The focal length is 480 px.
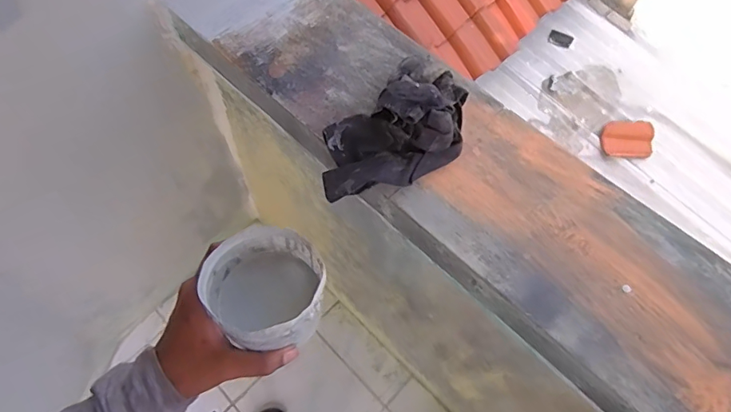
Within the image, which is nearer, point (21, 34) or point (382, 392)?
point (21, 34)

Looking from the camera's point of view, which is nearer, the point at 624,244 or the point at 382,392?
the point at 624,244

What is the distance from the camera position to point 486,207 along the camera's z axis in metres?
0.621

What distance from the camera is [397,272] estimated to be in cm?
95.3

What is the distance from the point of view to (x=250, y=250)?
0.421 meters

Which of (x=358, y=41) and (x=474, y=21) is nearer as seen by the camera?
(x=358, y=41)

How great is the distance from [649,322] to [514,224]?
0.178 metres

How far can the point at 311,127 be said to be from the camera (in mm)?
655

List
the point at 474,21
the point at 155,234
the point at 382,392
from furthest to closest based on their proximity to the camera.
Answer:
the point at 474,21 > the point at 382,392 > the point at 155,234

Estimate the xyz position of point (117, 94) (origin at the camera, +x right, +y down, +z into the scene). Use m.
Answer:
(-0.495, -0.222, 0.939)

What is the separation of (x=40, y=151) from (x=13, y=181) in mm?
94

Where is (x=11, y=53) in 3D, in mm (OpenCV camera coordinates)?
(-563, -243, 738)

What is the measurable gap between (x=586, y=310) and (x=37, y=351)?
1.237m

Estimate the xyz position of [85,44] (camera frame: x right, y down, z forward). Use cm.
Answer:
(-47.5, -27.5, 79.4)

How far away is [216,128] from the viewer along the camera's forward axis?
109.1 cm

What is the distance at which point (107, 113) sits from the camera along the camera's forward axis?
97.2 centimetres

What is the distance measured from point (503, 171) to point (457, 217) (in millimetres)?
95

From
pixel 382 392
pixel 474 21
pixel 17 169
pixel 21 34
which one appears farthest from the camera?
pixel 474 21

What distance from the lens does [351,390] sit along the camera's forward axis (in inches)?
54.77

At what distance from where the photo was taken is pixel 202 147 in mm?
1126

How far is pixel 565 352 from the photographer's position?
0.565m

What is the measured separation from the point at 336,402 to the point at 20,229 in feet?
2.989

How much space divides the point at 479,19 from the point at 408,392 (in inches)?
74.57
